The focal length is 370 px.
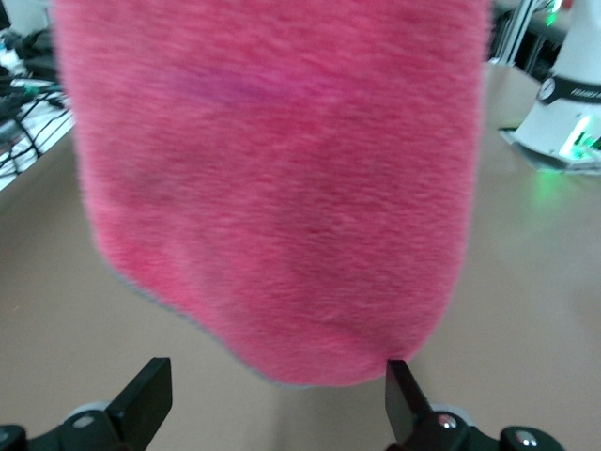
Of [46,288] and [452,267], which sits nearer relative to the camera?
[452,267]

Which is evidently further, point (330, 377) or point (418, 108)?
point (330, 377)

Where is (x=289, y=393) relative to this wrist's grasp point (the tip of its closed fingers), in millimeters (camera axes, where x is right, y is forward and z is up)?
(-3, 178, -92)

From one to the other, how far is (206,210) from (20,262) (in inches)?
18.63

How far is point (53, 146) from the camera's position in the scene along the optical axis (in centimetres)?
70.0

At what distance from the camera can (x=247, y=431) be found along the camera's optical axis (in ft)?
1.029

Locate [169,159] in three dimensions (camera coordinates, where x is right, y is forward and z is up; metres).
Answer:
(-0.041, 0.111, 0.022)

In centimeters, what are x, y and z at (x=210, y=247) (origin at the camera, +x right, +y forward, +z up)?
(-3.2, 12.4, -0.6)

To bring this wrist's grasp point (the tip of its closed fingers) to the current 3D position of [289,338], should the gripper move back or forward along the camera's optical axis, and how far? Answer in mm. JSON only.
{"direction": "back", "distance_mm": 25}

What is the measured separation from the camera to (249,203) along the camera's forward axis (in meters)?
0.114

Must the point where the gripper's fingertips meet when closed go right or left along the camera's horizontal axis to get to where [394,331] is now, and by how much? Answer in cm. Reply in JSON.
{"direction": "right", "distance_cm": 4.5}

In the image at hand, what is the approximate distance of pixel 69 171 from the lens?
2.068 ft

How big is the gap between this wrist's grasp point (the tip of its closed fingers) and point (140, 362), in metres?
0.257

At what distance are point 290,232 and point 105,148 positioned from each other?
0.063 meters

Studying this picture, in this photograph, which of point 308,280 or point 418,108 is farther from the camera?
point 308,280

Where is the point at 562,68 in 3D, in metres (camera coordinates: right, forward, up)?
(0.482, 0.671, 0.300)

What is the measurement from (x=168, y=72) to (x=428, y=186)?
0.265 feet

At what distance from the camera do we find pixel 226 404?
331 mm

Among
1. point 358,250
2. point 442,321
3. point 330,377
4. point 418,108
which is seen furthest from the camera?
point 442,321

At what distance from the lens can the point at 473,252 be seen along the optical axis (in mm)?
512

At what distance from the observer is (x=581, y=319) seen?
424 mm

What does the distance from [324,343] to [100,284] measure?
1.276 feet

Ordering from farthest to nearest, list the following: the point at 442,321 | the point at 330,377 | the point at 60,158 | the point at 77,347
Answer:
the point at 60,158
the point at 442,321
the point at 77,347
the point at 330,377

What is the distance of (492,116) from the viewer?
90.9 centimetres

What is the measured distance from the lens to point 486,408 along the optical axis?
0.338m

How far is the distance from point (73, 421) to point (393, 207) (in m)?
0.112

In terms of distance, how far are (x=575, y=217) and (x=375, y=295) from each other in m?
0.622
